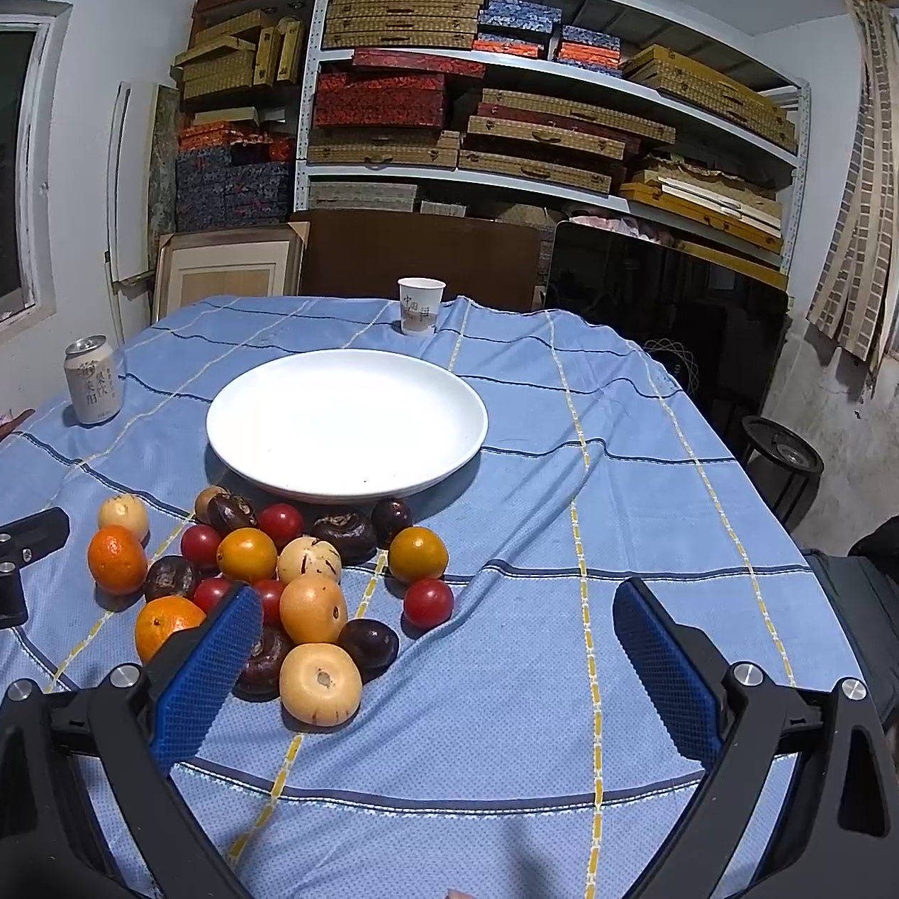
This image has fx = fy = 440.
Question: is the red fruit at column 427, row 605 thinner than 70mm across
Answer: yes

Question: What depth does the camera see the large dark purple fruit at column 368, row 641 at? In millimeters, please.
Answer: 207mm

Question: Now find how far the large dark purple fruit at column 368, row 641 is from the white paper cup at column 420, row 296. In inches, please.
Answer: 21.2in

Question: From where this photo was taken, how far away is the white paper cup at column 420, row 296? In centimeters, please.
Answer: 62.5cm

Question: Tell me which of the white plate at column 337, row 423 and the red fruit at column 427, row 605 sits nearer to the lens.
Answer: the red fruit

